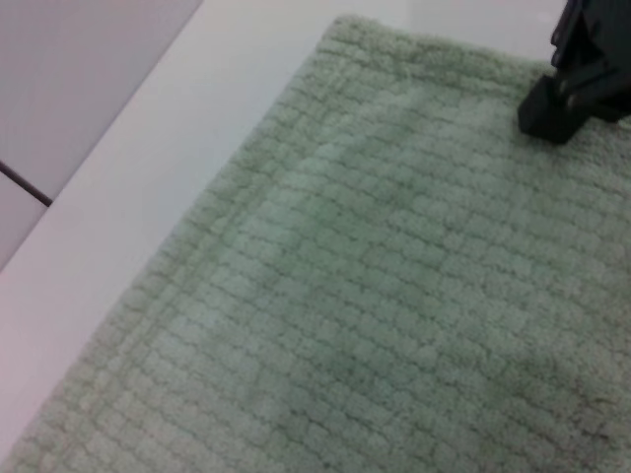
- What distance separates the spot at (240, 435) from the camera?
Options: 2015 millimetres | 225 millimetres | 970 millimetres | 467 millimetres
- 225 millimetres
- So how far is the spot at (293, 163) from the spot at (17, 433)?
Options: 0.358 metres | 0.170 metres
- 0.170 metres
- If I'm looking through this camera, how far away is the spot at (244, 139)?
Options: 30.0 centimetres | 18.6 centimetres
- 30.0 centimetres
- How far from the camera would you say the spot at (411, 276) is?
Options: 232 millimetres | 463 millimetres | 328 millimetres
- 232 millimetres
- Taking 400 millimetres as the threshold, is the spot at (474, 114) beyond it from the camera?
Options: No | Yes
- No
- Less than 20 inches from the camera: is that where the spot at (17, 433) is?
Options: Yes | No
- Yes
